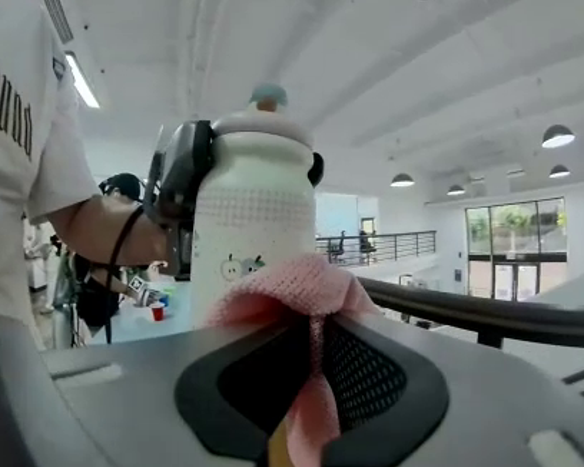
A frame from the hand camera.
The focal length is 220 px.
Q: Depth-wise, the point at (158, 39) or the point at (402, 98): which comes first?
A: The point at (158, 39) sits closer.
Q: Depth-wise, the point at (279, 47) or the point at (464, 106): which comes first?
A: The point at (279, 47) sits closer.
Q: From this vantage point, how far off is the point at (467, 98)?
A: Estimated at 2.64 m.
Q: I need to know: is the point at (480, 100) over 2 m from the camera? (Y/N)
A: Y.
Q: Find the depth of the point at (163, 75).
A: 2.63 m from the camera.
